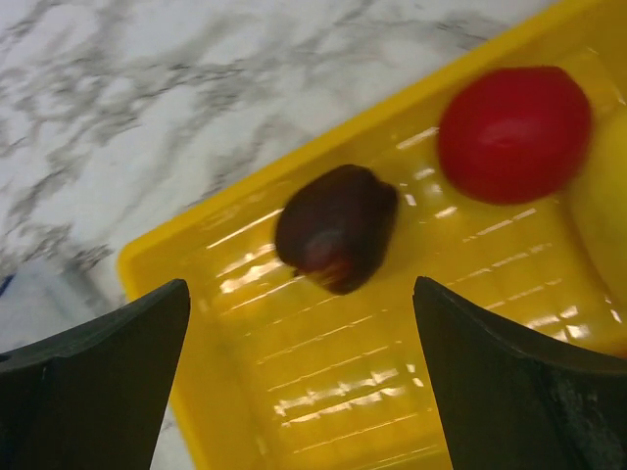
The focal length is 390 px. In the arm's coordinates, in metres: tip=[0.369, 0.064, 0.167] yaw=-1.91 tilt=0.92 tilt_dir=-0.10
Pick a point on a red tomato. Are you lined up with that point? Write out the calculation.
Red tomato: pixel (514, 136)
Spot straight below the gripper: (348, 272)
Offset right in the picture: about 0.090 m
Offset up in the picture: about 0.070 m
Picture right, in the arm's axes = (cos(yaw), sin(yaw)) = (cos(-1.91), sin(-1.91)) = (-0.333, -0.943)
Picture up, in the arm's axes = (-sin(yaw), cos(yaw)) = (0.943, -0.333)
Move = offset right * picture right + offset up * picture up = 0.090 * (-0.333, -0.943) + 0.070 * (0.943, -0.333) = (0.036, -0.108) m
Goal = tip + move = (0.369, 0.064) + (0.036, -0.108) = (0.405, -0.044) m
Length of the move = sqrt(0.036^2 + (-0.108)^2) = 0.114 m
Lined up (within 0.02 m)? 0.114 >= 0.02, so no
